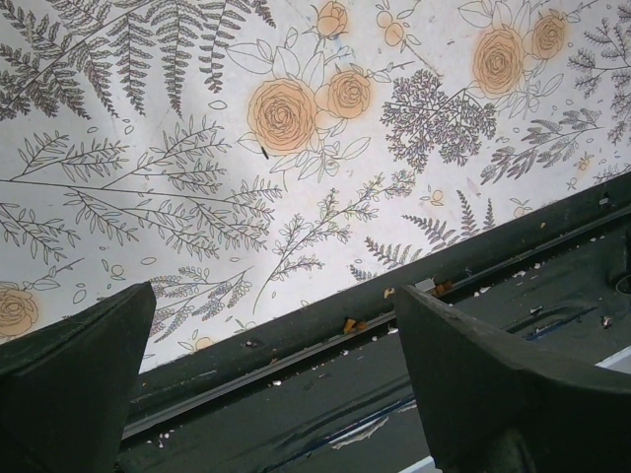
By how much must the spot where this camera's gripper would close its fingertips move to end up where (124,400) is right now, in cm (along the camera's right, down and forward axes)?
(-3.9, 2.6, -3.3)

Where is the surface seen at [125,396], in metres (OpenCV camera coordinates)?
(-0.055, 0.046, 0.117)

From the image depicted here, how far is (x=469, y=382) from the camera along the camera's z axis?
94 mm

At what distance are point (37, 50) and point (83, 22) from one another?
2.4 cm

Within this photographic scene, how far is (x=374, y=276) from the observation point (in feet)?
0.912

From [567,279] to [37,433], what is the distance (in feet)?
1.216

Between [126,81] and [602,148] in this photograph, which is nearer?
[126,81]

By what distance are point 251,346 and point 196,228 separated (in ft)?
0.290

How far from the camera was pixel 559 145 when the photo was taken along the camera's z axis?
313mm

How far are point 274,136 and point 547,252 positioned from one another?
240 millimetres

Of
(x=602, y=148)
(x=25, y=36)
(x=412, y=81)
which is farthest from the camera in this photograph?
(x=602, y=148)

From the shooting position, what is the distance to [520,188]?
0.308 m

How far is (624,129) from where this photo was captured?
1.094 ft

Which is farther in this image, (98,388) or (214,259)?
(214,259)

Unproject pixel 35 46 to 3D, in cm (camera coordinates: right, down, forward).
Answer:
(-12.5, -8.5, 17.8)

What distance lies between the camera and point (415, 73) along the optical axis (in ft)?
0.838

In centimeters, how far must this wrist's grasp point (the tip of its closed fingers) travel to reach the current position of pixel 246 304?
10.5

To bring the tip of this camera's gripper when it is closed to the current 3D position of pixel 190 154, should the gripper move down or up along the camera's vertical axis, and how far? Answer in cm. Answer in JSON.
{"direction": "up", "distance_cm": 6.3}

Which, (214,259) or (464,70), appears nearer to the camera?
(214,259)

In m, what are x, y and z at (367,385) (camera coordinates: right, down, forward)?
(0.035, 0.104, 0.297)

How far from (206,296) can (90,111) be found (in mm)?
113

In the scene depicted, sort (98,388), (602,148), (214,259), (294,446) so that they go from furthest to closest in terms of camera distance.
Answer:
(602,148) → (294,446) → (214,259) → (98,388)

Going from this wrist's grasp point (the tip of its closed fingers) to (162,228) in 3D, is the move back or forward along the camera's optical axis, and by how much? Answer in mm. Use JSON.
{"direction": "forward", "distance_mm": 70}

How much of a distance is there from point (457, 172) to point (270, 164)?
0.418ft

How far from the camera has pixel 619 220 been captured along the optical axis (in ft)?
1.199

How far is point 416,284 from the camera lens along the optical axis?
31.5 centimetres

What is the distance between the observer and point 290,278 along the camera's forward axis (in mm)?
255
